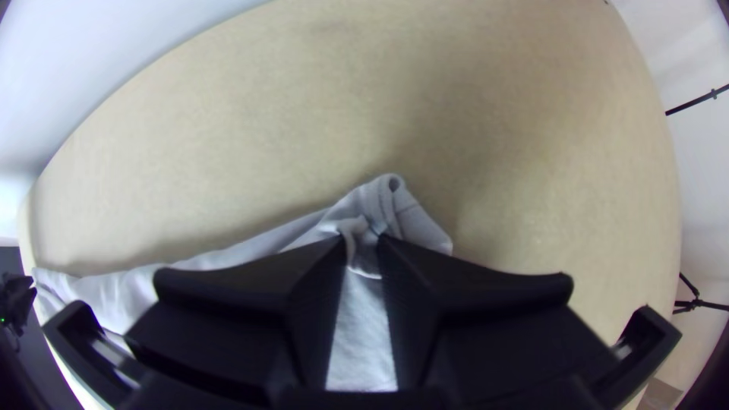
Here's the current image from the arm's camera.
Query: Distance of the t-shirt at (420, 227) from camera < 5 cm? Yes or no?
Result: no
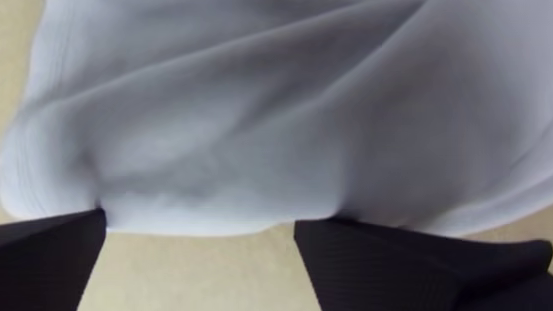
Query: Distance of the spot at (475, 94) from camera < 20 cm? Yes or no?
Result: yes
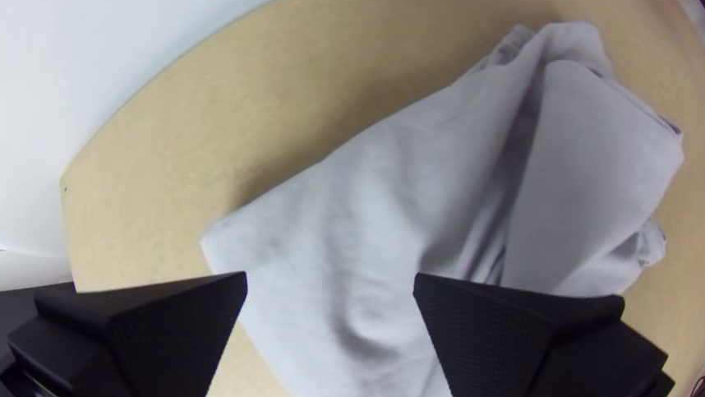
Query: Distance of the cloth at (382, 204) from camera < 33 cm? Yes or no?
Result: yes
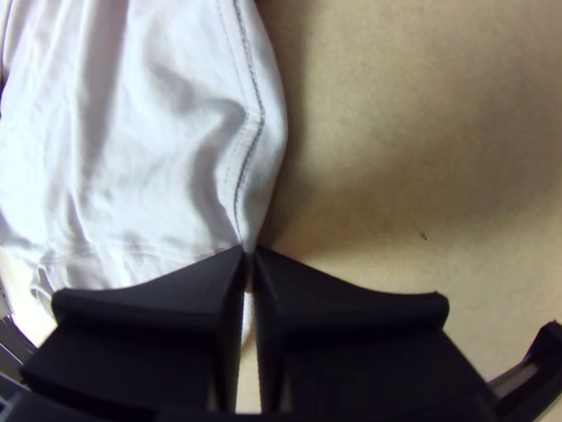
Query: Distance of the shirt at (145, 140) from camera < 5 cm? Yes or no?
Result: no
